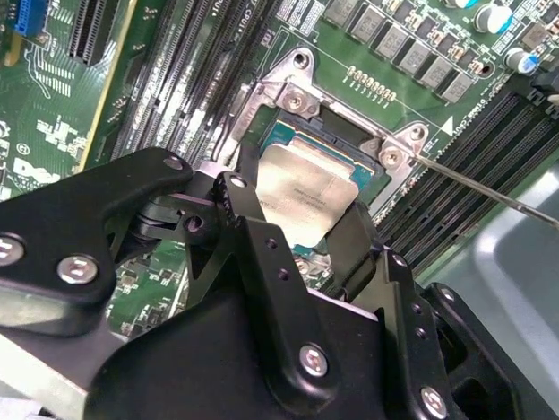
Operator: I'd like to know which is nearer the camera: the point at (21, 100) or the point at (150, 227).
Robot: The point at (150, 227) is nearer the lens.
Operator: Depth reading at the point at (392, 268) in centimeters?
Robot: 11.3 cm from the camera.
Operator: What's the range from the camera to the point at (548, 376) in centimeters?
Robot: Around 12.8 cm.
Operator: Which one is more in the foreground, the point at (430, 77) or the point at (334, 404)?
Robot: The point at (334, 404) is nearer the lens.
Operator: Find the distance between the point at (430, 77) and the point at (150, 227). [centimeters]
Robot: It comes to 10.9 cm.
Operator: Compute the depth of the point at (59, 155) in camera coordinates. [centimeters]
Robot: 15.0 cm, roughly.
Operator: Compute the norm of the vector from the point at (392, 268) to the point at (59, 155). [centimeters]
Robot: My estimate is 14.2 cm.
